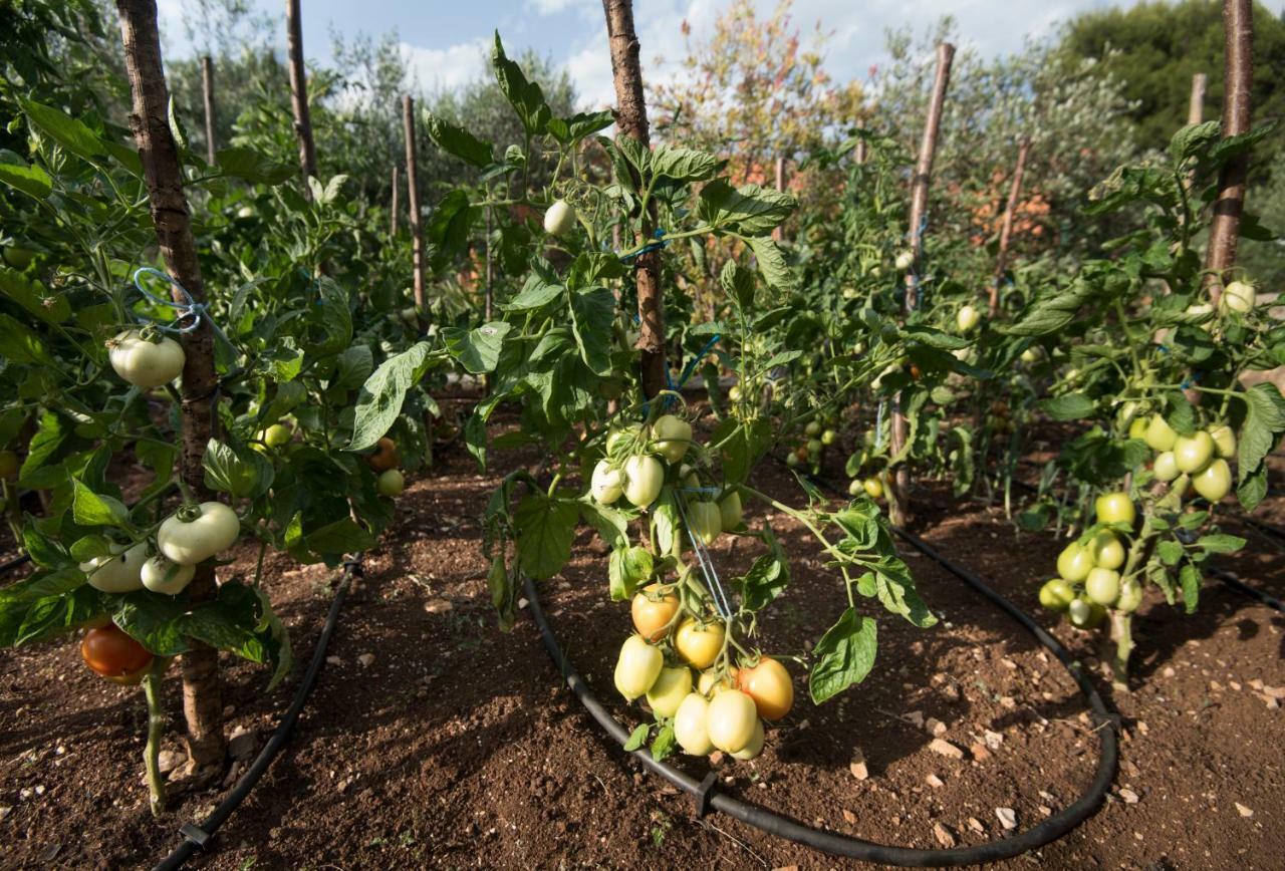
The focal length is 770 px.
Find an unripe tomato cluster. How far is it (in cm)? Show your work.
Pixel: (1095, 569)
Edges: (1074, 626), (1124, 494)
Size in pixels = √((1124 - 1074)² + (626 - 494)²) = 141 px
Real size ≈ 21.4 cm
Distance from the camera = focal length × real size / size in pixels = 770 × 21.4 / 141 = 116.9 cm
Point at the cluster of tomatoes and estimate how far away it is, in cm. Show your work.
Pixel: (678, 610)
Edges: (641, 427), (726, 752)
Size in pixels = √((726 - 641)² + (752 - 427)²) = 336 px
Real size ≈ 32.4 cm
Distance from the camera = focal length × real size / size in pixels = 770 × 32.4 / 336 = 74.2 cm
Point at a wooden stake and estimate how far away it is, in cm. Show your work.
Pixel: (917, 255)
Edges: (893, 521), (944, 42)
Size in pixels = √((944 - 893)² + (521 - 42)²) = 482 px
Real size ≈ 103.7 cm
Distance from the camera = focal length × real size / size in pixels = 770 × 103.7 / 482 = 165.7 cm
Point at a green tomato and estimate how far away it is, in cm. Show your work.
Pixel: (198, 532)
Edges: (157, 546), (239, 519)
Size in pixels = √((239 - 157)² + (546 - 519)²) = 86 px
Real size ≈ 7.8 cm
Distance from the camera = focal length × real size / size in pixels = 770 × 7.8 / 86 = 69.8 cm
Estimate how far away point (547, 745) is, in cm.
101.6
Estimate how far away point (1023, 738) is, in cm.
107.2
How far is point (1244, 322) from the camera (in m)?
1.018
